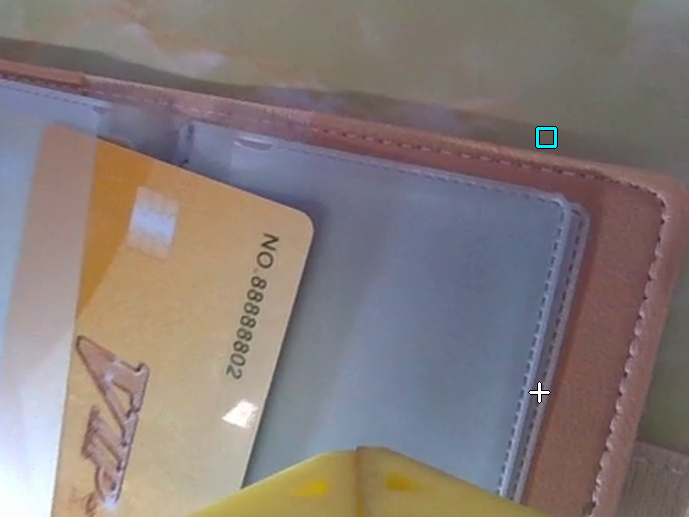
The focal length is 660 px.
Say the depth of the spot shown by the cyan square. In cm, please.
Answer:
around 10.2 cm
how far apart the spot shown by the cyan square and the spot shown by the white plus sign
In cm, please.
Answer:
around 4.1 cm
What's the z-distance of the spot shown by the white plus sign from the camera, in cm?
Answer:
around 10.8 cm
